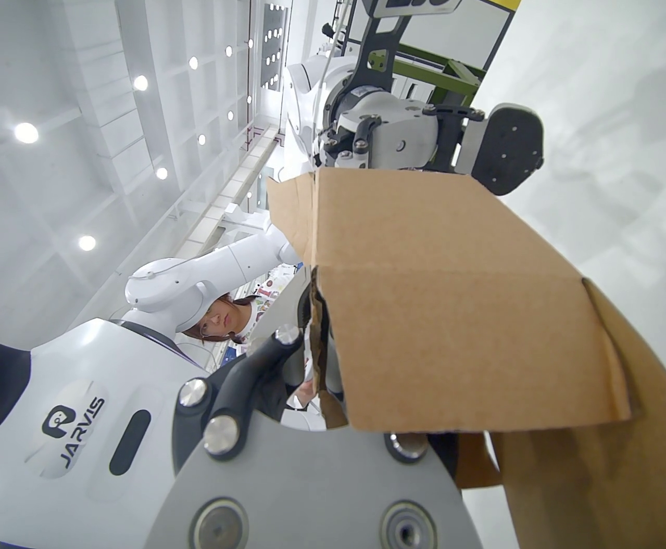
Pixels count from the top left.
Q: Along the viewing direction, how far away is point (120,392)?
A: 28.1 centimeters
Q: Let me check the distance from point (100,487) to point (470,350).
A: 39.5 centimeters
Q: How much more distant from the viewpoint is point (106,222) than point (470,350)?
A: 357.3 centimeters
